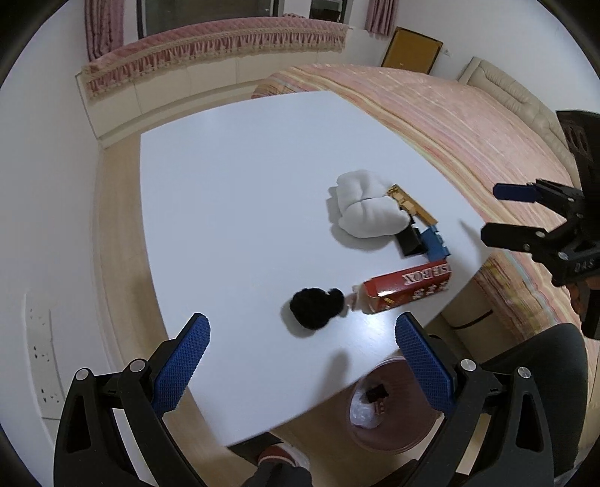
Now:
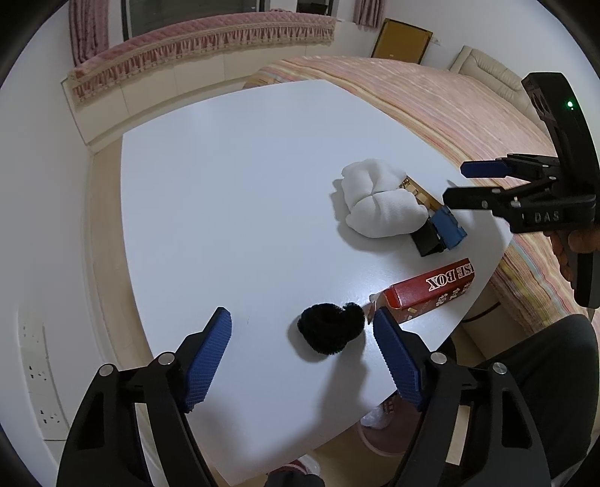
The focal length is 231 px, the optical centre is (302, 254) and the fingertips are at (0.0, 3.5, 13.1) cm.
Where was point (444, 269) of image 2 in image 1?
[421, 267]
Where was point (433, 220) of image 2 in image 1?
[417, 225]
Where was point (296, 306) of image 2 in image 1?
[288, 289]
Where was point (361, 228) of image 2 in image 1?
[350, 229]
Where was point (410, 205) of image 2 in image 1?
[392, 210]
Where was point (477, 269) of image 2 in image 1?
[455, 269]
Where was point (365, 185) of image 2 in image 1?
[355, 193]
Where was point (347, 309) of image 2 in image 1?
[331, 293]
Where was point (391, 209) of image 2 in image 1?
[376, 214]
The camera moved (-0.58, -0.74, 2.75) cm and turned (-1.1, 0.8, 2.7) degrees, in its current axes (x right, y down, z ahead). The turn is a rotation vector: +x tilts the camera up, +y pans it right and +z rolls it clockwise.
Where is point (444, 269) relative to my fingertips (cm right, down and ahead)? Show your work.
In image 1: (421, 267)
Lens distortion: too large to triangulate
Depth by eye ~ 13.3 cm
Right of the camera ~ 9.5 cm
Down from the camera ~ 1.0 cm
From the fingertips = (right, down, depth) - fingertips = (9.5, 1.0, 13.3) - (0.0, 3.5, 13.1) = (9.5, -2.5, 0.2) cm
Would the fingertips close on that exact spot? no
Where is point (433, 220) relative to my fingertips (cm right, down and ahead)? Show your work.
In image 1: (417, 225)
Lens distortion: too large to triangulate
Depth by eye ~ 16.2 cm
Right of the camera ~ 10.5 cm
Down from the camera ~ -2.7 cm
From the fingertips = (right, down, depth) - fingertips = (10.5, -2.7, 16.2) - (0.0, 3.5, 13.1) = (10.5, -6.2, 3.1) cm
Would the fingertips close on that exact spot? no
